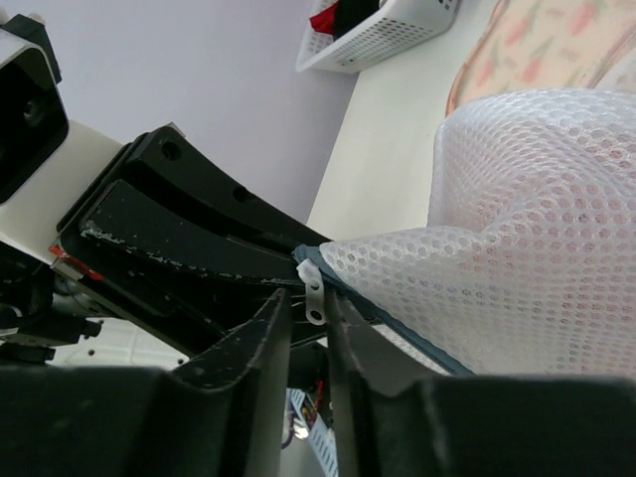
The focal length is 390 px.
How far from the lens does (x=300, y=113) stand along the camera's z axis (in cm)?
76.6

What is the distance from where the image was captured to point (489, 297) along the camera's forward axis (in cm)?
12.0

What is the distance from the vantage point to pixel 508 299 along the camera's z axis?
0.390 feet

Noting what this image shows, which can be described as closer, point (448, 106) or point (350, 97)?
point (448, 106)

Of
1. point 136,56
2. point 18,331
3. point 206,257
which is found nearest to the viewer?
point 206,257

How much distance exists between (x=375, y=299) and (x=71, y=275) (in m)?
0.110

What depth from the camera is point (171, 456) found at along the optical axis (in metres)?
0.031

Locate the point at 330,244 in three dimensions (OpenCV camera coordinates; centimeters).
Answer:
(0.5, 0.1, 14.4)

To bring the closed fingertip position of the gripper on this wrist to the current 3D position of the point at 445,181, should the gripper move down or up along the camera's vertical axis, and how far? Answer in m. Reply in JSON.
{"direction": "up", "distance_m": 0.045}

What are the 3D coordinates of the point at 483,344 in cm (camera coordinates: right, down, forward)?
(5.7, 3.5, 13.4)

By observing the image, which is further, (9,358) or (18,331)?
(9,358)

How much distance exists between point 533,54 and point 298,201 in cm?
51.4

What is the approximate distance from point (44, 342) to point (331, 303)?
223mm

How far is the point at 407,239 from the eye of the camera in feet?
0.418

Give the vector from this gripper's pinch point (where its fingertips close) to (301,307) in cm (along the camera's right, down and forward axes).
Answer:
(-0.3, 0.7, 1.2)

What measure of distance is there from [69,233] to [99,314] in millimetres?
88

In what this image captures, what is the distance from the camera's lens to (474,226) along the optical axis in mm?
132

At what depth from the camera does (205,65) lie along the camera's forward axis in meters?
0.687

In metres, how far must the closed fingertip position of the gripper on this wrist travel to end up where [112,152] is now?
0.100

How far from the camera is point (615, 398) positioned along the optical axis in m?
0.033

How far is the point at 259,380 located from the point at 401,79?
0.582m

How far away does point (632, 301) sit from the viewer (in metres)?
0.108

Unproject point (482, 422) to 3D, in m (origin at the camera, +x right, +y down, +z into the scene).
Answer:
(0.013, 0.015, 0.032)

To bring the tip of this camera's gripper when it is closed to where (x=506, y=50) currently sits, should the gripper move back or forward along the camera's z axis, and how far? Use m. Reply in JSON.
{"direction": "forward", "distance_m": 0.247}

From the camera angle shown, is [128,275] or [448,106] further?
[448,106]

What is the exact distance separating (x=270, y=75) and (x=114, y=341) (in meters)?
0.534

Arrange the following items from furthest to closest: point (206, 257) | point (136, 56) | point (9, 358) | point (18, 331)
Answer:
point (136, 56) → point (9, 358) → point (18, 331) → point (206, 257)
